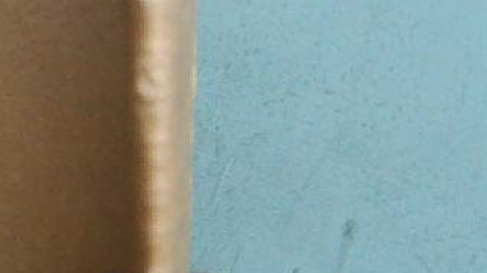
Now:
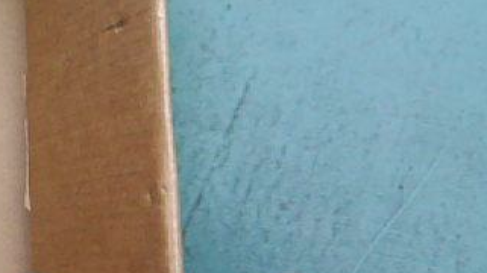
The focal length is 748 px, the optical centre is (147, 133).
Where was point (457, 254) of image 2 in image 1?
[216, 141]
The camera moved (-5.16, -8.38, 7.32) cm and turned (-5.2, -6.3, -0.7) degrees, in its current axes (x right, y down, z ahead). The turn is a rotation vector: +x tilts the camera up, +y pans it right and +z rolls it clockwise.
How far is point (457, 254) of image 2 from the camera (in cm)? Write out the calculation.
Same point in image 1: (216, 141)
Lens distortion: small
Without the rotation = (216, 141) rotated by (5.2, 6.3, 0.7) degrees = (301, 74)
Shift in y = 74 - 254 = -180 px
Pixels from centre = 74 - 133 = -59 px
Depth = (focal length * move down - pixels from centre * move ahead) / shift = (748 * (-8.38) - (-59) * 7.32) / (-180) = (-6268.24 - (-431.88)) / (-180) = -5836.36 / (-180) = 32.4 cm
